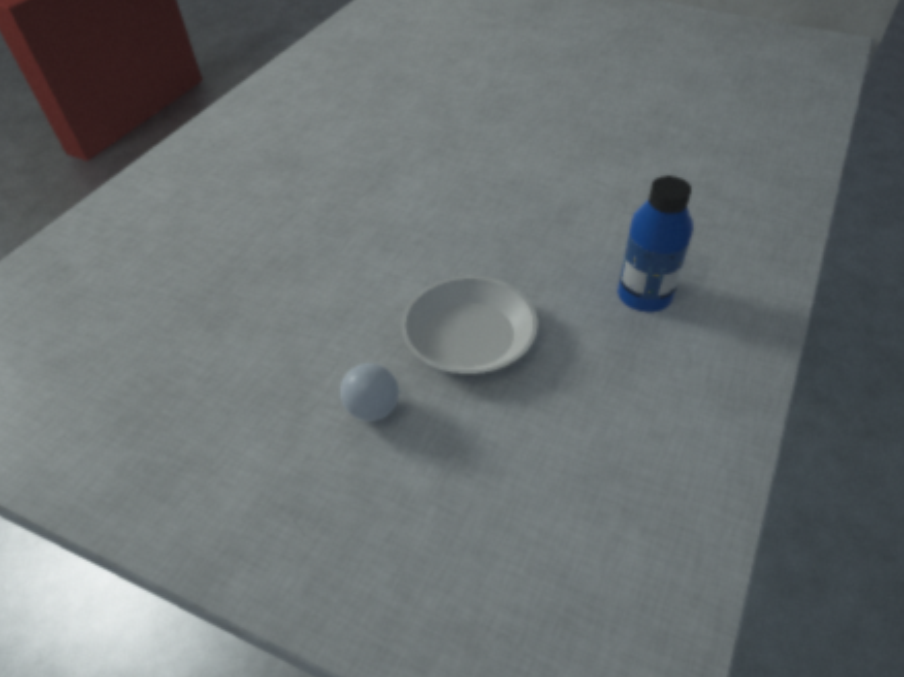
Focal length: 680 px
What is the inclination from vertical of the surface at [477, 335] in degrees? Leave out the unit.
90
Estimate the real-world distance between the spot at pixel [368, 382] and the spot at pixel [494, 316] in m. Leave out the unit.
0.144
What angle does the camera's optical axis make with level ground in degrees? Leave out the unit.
47
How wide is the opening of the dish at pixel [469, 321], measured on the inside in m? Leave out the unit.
0.104
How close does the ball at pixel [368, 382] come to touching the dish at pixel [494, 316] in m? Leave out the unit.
0.029
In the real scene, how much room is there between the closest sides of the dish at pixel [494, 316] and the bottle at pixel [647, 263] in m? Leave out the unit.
0.083
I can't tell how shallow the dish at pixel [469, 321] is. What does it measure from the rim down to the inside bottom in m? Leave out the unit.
0.014
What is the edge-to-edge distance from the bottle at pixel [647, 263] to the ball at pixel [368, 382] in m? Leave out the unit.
0.216
